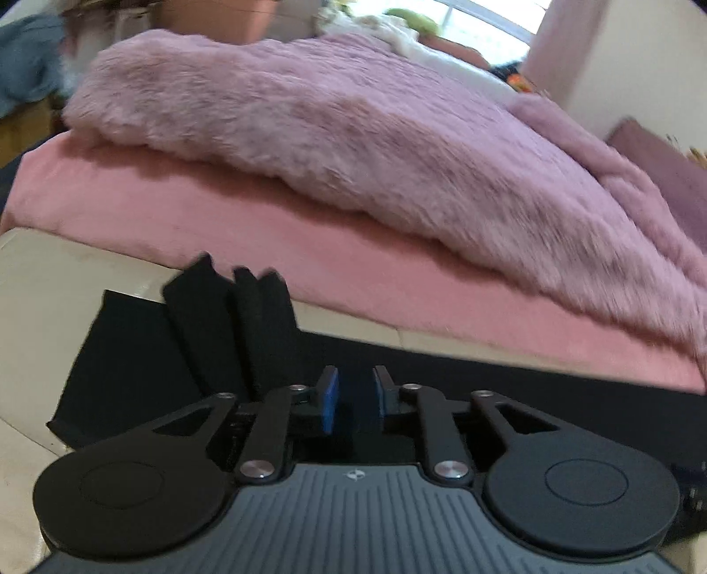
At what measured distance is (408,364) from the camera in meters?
0.221

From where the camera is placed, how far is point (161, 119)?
0.224 metres

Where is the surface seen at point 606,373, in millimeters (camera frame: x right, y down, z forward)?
(310, 95, 308)

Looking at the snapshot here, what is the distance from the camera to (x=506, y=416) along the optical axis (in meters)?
0.085

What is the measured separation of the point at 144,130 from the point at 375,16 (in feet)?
6.627

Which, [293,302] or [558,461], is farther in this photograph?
[293,302]

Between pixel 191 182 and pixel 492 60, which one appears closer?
pixel 191 182

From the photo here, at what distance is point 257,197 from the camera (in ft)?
0.895

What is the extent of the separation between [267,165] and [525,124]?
1.637 m

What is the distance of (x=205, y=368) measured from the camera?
17.2 centimetres

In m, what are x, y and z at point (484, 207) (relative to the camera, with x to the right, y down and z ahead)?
(0.120, -0.082, 0.280)

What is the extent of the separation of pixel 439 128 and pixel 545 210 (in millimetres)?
138

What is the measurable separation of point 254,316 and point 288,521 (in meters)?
0.153

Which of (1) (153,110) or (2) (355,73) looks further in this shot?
(2) (355,73)

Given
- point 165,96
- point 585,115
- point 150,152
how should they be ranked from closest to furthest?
point 165,96
point 150,152
point 585,115

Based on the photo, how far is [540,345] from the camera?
0.991ft

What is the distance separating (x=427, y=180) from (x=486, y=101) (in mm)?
1436

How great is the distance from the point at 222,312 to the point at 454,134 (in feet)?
0.826

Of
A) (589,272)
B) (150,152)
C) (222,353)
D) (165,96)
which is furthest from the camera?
(589,272)

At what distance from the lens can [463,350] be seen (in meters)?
0.271

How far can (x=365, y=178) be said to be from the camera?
25.7 centimetres

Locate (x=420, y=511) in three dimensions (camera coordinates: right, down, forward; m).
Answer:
(0.012, 0.038, 0.048)

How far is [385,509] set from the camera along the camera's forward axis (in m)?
0.049
